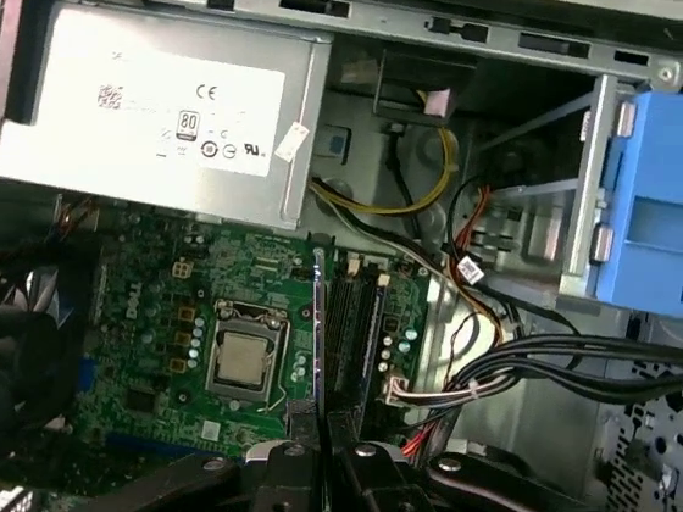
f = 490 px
[request] Suppose the picture is shown in a mirror. Does the motherboard at pixel <196, 360> then appear on the left?
a: no b: yes
[reply] a: no
[request] Which side of the image centre is crowded by the motherboard at pixel <196, 360>, right or left?
a: right b: left
[reply] b: left
